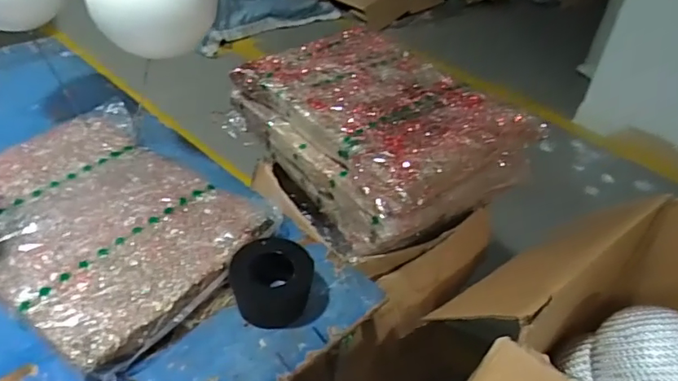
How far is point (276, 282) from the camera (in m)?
0.716
